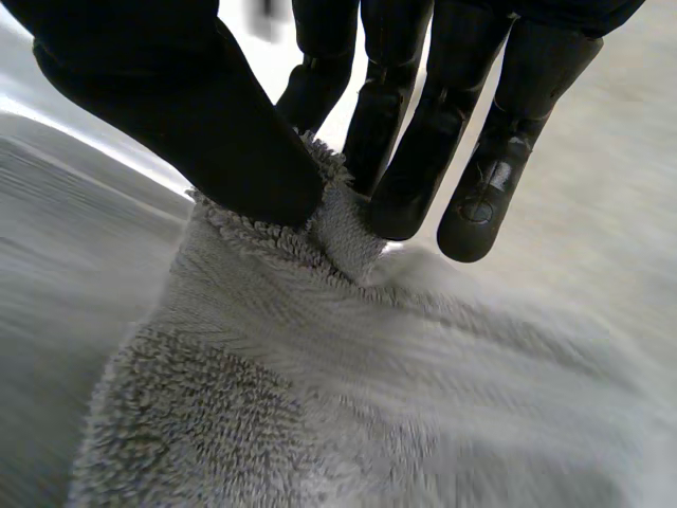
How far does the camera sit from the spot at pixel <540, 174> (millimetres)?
637
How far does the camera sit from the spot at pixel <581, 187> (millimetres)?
592
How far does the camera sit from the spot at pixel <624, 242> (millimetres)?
539
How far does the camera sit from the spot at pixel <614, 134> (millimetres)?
584
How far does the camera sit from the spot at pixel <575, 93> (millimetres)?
635
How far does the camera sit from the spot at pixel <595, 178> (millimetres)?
585
